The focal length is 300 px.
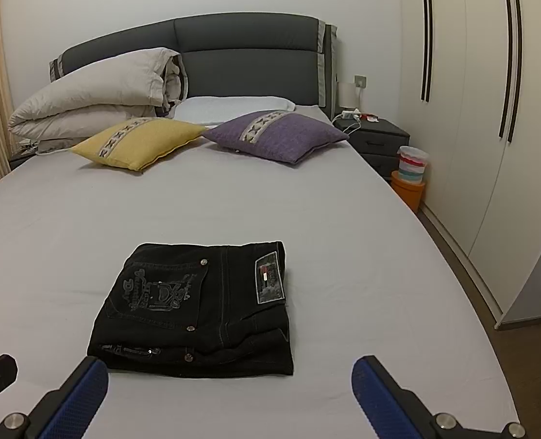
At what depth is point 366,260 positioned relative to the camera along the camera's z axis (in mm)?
491

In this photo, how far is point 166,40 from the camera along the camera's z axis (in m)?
1.473

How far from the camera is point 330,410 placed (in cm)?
26.1

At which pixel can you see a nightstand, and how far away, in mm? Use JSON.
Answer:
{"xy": [372, 136], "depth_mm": 1660}

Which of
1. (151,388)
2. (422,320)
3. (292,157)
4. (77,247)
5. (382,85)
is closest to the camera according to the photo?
(151,388)

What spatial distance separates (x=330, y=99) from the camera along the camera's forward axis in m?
1.734

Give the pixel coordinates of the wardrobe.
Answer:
[496, 80]

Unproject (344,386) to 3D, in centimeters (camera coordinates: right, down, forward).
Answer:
(8.8, 17.9, 28.6)

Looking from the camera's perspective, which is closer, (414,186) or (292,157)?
(292,157)

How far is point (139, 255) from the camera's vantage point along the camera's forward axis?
433mm

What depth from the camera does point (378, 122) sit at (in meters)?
1.834

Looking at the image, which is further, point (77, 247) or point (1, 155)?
point (1, 155)

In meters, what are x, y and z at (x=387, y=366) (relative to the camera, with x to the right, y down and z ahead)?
(0.147, 0.168, 0.308)

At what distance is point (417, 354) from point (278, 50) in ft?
5.695

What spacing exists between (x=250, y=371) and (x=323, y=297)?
0.519 feet

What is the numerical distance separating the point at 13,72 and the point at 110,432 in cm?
249.2

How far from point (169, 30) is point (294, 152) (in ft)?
4.170

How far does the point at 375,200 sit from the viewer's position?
70.3cm

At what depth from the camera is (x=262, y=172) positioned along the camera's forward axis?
2.674 feet
